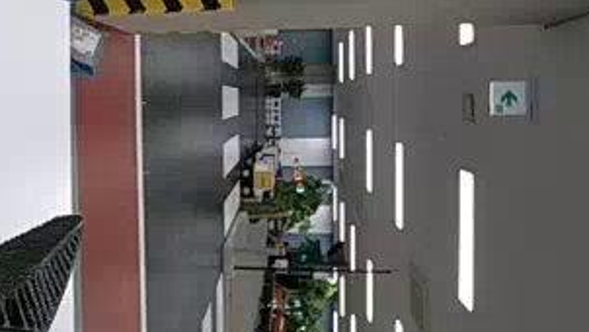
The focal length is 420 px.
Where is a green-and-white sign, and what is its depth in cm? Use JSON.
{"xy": [510, 100], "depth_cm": 279.6}
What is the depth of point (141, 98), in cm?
321.9
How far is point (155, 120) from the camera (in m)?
3.550
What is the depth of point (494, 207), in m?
3.383
